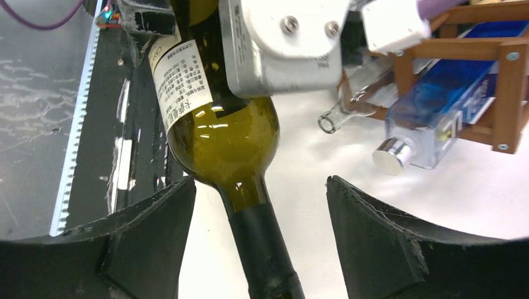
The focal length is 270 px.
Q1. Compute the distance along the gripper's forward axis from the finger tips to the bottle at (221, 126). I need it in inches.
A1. 1.0 inches

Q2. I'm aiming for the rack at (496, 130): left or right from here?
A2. right

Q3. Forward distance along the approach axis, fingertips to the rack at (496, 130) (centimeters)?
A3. 11.9 centimeters

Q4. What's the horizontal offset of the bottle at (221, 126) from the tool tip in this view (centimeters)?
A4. left by 2.2 centimeters

